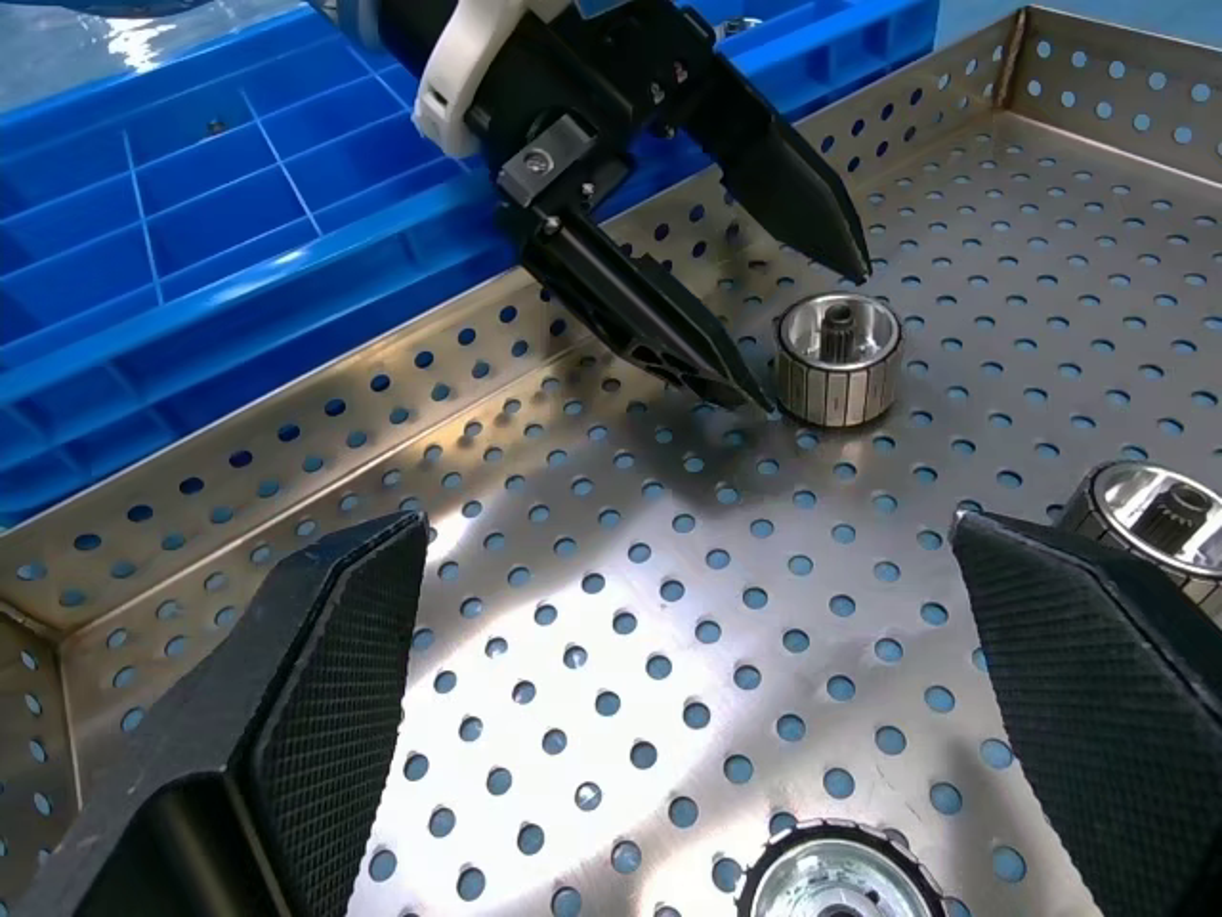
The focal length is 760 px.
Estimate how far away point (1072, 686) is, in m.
0.075
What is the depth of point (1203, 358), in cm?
20.9
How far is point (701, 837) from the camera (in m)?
0.157
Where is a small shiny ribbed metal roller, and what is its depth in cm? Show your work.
Location: (837, 339)
Edge pixels: (835, 427), (841, 293)
Span in pixels = sqrt((841 - 835)**2 + (427 - 293)**2) = 134 px
Real span ~ 3.8 cm
Depth = focal length * real span / span in pixels = 760 * 3.8 / 134 = 21.6 cm
